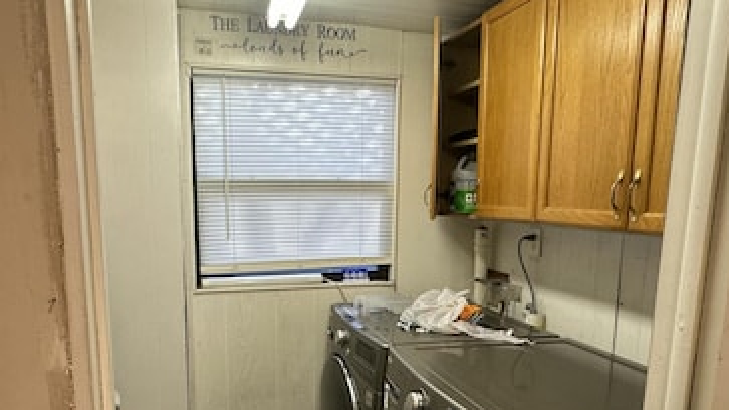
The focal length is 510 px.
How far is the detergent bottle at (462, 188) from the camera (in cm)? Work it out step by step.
Endpoints: (464, 156), (463, 214)
Actual size ≈ 26.5 cm
Size in pixels = √((464 - 463)² + (214 - 156)²) = 58 px
Distance from the camera = focal length · actual size / size in pixels = 510 · 26.5 / 58 = 233.0 cm
